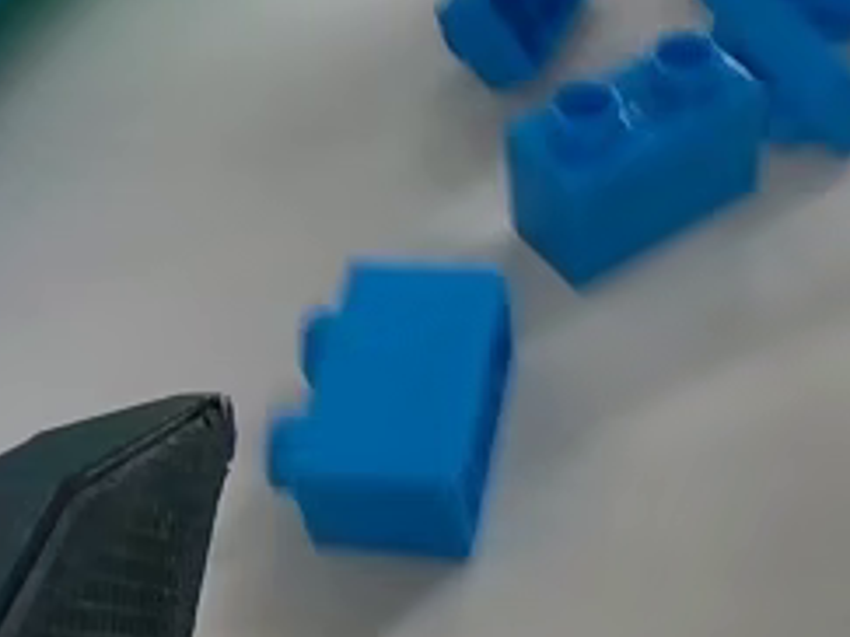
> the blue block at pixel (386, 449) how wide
2.2 centimeters
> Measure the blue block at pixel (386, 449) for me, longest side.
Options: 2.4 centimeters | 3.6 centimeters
3.6 centimeters
